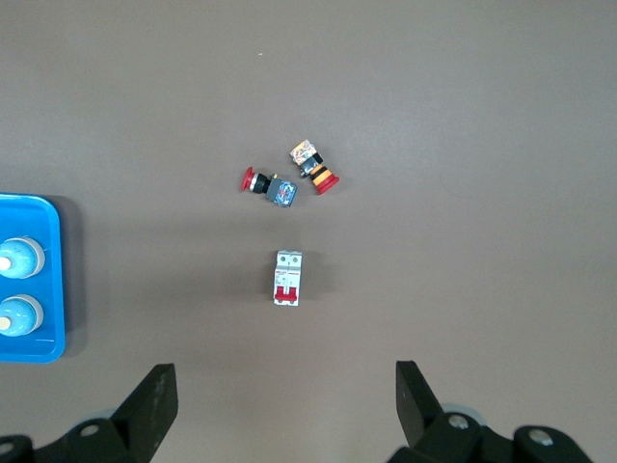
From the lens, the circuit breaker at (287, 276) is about 21 inches away.
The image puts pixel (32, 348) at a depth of 23 inches.
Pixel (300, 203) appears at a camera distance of 23 inches.
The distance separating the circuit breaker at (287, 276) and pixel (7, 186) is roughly 18 inches.
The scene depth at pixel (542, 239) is 23 inches.
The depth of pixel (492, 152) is 22 inches.
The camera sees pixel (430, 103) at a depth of 22 inches.
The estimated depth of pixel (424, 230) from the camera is 23 inches.
